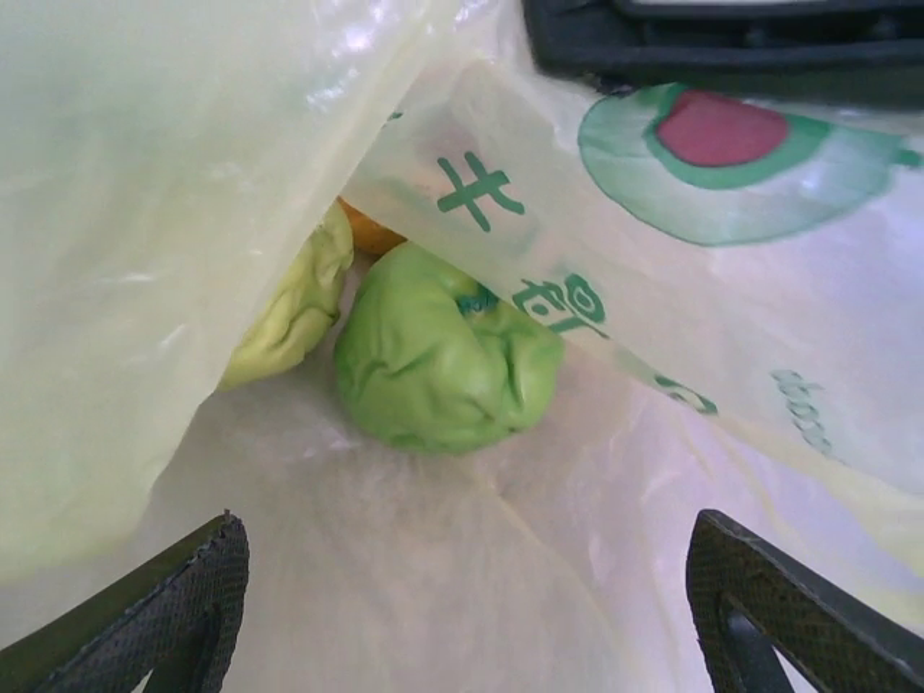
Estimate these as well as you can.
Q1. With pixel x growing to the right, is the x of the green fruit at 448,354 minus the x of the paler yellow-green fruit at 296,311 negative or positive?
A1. positive

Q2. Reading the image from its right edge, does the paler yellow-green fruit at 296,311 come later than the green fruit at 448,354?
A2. yes

